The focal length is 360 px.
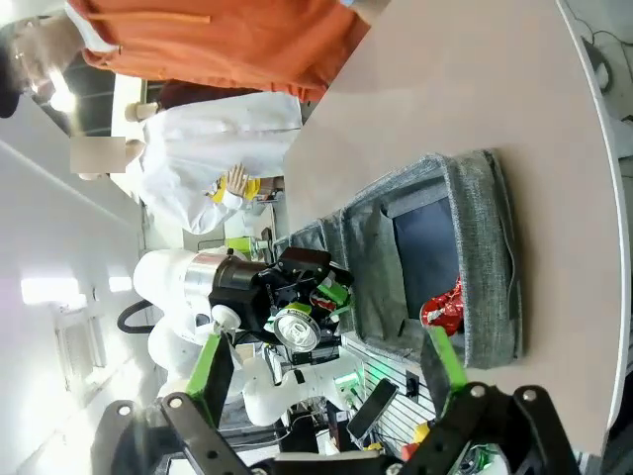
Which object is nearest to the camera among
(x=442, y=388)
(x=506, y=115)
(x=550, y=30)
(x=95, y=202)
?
(x=442, y=388)

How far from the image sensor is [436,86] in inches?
16.29

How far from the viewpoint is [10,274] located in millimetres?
1725

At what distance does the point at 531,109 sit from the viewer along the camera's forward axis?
10.93 inches

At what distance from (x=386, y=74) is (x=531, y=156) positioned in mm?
323

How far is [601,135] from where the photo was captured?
21.0 cm

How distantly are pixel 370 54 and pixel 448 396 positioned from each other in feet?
2.009

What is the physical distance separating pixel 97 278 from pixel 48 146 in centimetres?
152.4

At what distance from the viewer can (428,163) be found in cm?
33.8

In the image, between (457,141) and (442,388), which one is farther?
(457,141)

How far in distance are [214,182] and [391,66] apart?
3.389 feet

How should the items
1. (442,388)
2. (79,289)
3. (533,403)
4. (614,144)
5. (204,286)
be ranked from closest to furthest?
(533,403) < (442,388) < (614,144) < (204,286) < (79,289)

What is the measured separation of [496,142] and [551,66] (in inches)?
4.17

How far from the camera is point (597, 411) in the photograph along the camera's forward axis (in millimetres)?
219

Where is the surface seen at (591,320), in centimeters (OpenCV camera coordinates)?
(23.3, 6.5, 23.6)

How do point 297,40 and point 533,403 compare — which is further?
point 297,40

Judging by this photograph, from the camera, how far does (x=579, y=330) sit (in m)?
0.249

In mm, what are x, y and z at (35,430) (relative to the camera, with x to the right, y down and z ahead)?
(-1801, 1194, 1539)

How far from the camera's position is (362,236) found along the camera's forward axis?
57.1cm

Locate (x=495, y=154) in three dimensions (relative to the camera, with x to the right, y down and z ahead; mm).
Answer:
(185, -93, 334)

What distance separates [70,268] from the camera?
8.880 feet

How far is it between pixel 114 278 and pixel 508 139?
446.9 cm

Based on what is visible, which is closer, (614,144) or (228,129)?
(614,144)
